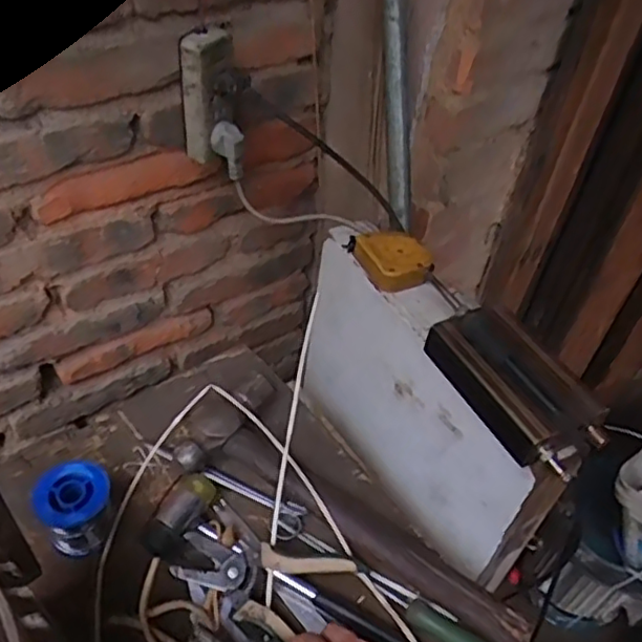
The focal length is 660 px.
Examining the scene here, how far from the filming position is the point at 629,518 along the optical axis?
38.67 inches

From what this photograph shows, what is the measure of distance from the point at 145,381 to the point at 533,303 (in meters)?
0.599

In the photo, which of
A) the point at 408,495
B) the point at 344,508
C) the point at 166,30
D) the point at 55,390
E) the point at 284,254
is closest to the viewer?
the point at 344,508

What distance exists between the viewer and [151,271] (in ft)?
2.794

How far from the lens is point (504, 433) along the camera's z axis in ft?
1.785

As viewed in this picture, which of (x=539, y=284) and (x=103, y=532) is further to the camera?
(x=539, y=284)

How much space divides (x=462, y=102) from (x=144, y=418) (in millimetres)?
487

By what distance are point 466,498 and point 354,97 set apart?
0.492 meters

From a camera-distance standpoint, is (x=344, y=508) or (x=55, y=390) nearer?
(x=344, y=508)

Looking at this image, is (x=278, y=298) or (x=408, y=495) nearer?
(x=408, y=495)

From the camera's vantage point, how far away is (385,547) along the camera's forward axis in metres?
0.568

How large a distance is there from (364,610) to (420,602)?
0.156 feet

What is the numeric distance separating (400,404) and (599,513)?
56.1 cm

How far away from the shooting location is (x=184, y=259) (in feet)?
2.856

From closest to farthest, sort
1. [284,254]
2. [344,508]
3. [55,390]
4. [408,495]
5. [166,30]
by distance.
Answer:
[344,508], [166,30], [408,495], [55,390], [284,254]

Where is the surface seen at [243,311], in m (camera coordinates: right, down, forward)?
(-0.119, -0.015, 1.015)

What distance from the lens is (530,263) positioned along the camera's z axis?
3.112 feet

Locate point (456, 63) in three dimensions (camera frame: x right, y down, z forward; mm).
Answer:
(143, -270, 690)

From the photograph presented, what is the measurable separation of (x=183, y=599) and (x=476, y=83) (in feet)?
1.965

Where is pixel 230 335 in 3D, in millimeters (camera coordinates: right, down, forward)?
(-141, 22, 1024)

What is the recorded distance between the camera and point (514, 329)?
594 millimetres

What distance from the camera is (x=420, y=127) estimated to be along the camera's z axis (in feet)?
2.459

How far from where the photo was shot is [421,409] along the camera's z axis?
67.8 cm
